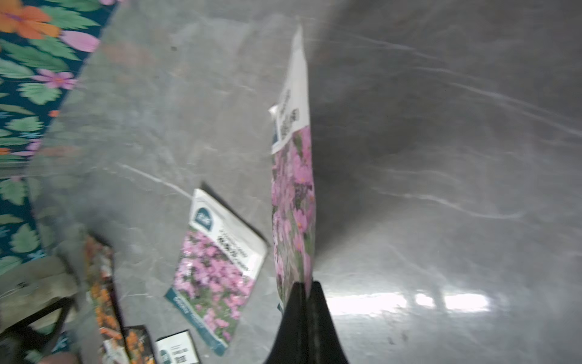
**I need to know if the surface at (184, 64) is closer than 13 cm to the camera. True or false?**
False.

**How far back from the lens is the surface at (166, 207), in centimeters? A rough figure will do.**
29 cm.

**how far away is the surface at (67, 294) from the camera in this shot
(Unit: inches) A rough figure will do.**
19 in.

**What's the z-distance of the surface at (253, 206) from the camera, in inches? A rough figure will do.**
8 in.

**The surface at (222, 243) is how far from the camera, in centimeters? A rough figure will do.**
24 cm.

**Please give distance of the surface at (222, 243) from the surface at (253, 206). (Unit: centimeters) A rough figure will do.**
7 cm.

